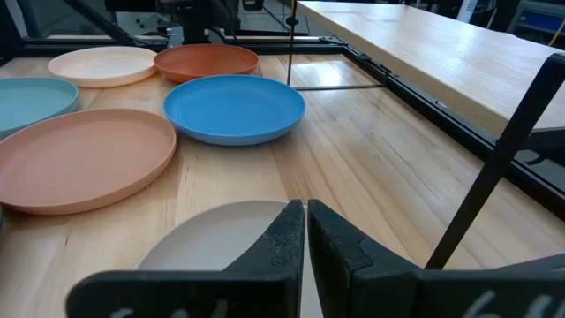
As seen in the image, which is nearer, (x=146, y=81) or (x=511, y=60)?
(x=511, y=60)

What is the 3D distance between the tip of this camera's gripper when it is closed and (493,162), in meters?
0.107

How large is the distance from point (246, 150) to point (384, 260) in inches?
12.27

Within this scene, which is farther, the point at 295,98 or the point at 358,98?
the point at 358,98

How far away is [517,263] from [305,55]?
60.5 centimetres

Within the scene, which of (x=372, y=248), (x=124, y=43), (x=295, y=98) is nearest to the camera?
(x=372, y=248)

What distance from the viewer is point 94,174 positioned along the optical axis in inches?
11.84

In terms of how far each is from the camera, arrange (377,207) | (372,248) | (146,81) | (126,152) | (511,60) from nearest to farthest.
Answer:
(372,248), (511,60), (377,207), (126,152), (146,81)

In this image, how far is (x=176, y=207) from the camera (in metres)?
0.276

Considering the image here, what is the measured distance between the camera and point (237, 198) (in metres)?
0.295

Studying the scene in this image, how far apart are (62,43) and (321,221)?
0.768 m

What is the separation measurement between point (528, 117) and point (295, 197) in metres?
0.206

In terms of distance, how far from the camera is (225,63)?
59.3 centimetres

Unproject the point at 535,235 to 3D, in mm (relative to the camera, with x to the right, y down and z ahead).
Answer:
(257, 75, 285)

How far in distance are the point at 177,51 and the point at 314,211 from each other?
594 mm

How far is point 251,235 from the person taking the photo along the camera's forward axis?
256 mm

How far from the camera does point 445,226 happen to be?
0.935 feet

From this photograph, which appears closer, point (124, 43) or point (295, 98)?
point (295, 98)

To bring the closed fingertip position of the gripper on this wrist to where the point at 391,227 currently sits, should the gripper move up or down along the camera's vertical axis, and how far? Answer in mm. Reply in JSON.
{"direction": "down", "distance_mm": 46}

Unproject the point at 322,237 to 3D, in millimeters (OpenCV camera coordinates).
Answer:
(12, 21, 80)

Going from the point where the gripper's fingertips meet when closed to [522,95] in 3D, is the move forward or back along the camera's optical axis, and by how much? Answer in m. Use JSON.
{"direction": "forward", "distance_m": 0.054}

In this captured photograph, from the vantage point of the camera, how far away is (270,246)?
68 millimetres

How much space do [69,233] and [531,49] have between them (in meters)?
0.439

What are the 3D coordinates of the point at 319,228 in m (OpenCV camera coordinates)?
(0.011, 0.019, 0.083)

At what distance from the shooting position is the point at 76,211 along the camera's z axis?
0.845 feet

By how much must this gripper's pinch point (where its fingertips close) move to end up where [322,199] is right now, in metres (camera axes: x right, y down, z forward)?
(0.034, 0.022, 0.193)

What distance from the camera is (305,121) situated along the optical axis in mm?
439
